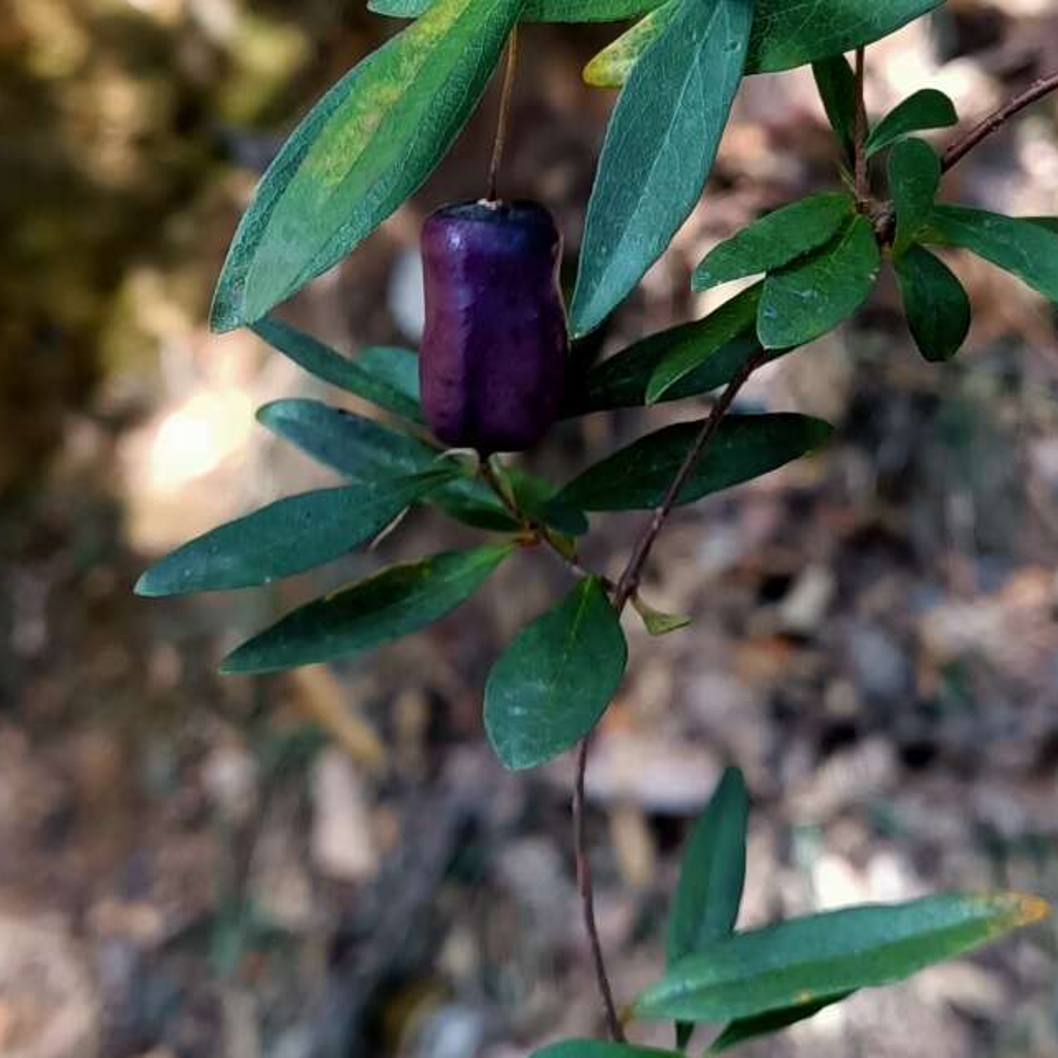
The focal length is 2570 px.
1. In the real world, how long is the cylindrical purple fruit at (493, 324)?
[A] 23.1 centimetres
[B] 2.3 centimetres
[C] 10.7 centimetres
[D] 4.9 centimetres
B
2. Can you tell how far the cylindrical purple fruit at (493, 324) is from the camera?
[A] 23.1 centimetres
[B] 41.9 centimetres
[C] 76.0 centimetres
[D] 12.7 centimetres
A
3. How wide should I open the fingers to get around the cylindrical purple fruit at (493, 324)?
1.3 centimetres
